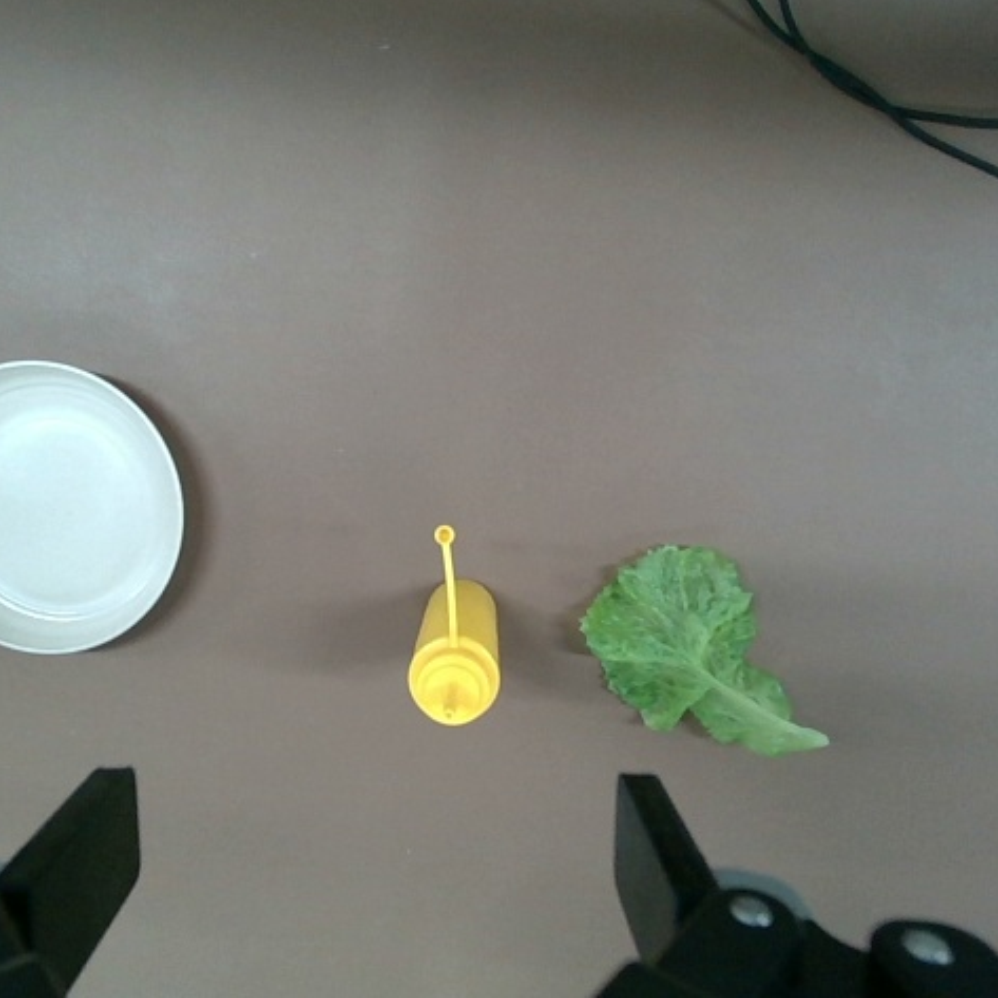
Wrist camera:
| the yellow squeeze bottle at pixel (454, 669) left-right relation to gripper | right |
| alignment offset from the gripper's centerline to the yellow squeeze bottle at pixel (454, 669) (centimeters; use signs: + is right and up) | 2.1, -5.7 |
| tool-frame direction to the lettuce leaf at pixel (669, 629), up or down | down |
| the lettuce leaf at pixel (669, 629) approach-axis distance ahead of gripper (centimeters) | 36.7 |
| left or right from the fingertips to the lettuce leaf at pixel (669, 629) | right |
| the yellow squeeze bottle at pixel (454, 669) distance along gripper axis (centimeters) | 24.4 |
